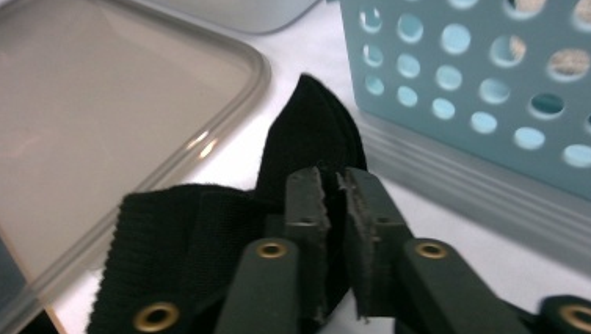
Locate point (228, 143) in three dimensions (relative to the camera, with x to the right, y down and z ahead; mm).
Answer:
(-34, -12, 171)

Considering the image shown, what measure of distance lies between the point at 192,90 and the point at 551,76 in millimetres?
172

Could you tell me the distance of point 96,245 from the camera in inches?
5.90

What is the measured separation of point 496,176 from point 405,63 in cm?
5.6

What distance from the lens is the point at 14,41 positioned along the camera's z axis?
0.289 meters

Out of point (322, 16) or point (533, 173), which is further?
point (322, 16)

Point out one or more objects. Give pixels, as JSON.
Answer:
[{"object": "sock", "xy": [306, 143]}]

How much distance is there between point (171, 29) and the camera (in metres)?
0.249

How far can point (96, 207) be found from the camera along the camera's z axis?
0.539 feet

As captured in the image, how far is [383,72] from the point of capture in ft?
0.442

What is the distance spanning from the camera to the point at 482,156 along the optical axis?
5.20 inches

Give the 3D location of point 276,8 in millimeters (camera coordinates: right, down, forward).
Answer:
(-11, -96, 208)

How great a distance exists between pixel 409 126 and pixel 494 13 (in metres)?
0.062

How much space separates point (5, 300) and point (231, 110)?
0.131 m

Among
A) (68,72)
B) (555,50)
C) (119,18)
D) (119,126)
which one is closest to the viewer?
(555,50)

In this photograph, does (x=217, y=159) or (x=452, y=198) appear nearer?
(x=452, y=198)

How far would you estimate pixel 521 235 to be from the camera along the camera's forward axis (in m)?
0.117

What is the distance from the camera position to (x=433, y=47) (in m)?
0.111
